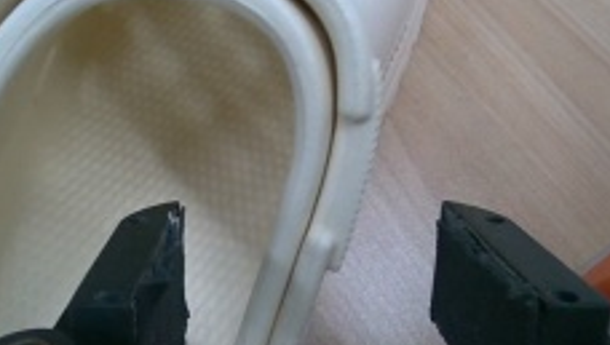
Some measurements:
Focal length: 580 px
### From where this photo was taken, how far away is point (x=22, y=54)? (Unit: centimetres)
10.5 cm, roughly.

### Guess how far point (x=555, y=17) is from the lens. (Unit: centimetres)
Depth: 21.1 cm.

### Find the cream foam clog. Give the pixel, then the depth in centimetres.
(x=137, y=161), 17.3 cm

